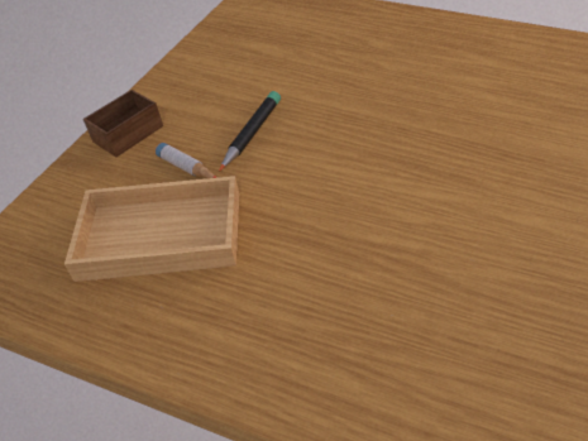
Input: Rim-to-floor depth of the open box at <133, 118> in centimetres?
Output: 3.3cm
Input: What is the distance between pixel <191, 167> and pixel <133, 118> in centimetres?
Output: 10.0cm
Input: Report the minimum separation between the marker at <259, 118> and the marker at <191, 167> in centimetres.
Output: 0.7cm
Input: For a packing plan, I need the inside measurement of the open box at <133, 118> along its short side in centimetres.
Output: 4.1cm
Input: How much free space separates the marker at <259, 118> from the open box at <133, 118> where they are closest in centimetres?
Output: 10.1cm
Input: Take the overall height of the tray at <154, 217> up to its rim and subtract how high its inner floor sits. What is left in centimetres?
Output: 2.1cm
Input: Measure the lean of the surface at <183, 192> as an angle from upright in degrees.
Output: 2 deg
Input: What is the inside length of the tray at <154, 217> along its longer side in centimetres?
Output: 14.3cm
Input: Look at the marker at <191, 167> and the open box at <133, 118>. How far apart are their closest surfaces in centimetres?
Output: 4.0cm
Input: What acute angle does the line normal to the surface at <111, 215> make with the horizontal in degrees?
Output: 90 deg
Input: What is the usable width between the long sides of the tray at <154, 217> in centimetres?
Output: 8.6cm
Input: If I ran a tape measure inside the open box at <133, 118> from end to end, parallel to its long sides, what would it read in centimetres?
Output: 6.5cm
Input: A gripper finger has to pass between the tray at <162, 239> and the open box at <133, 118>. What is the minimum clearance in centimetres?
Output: 7.8cm
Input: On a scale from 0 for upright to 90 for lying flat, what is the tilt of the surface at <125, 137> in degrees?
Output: 0 deg
